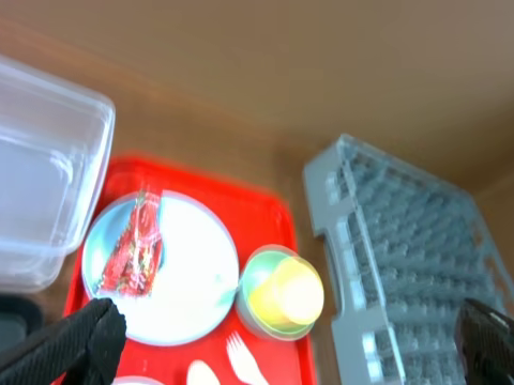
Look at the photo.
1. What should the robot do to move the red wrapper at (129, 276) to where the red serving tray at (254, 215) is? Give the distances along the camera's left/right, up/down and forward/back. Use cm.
Right 12.1 cm, up 5.7 cm, forward 17.5 cm.
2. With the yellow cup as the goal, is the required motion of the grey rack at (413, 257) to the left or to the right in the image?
Left.
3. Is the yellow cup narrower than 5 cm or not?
Nope.
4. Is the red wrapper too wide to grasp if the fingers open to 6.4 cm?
Nope.
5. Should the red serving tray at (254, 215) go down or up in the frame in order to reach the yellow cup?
Down.
